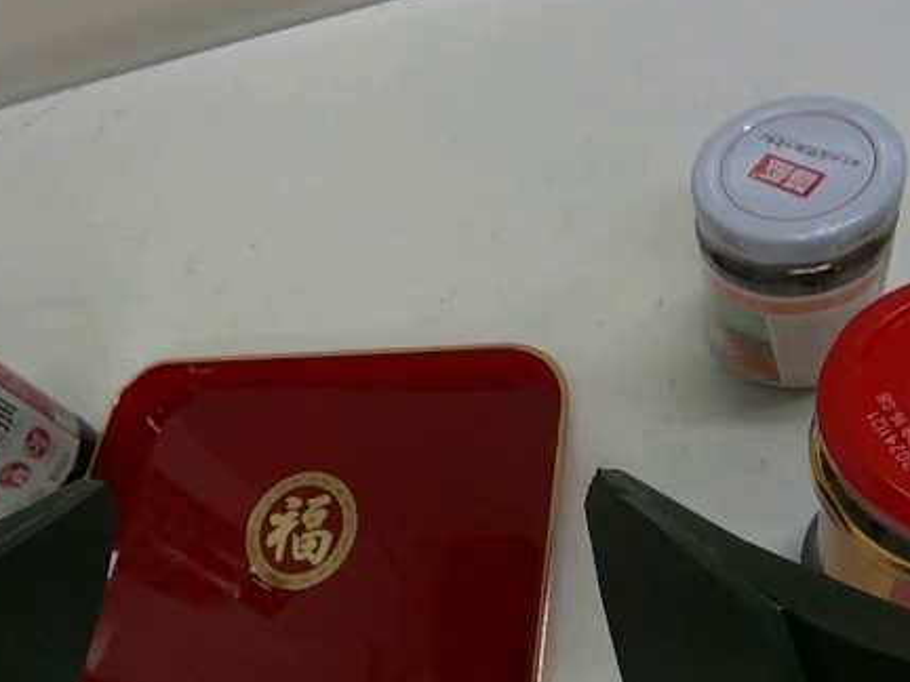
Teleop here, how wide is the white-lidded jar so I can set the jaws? about 61 mm
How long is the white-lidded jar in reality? about 103 mm
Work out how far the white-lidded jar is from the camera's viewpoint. about 255 mm
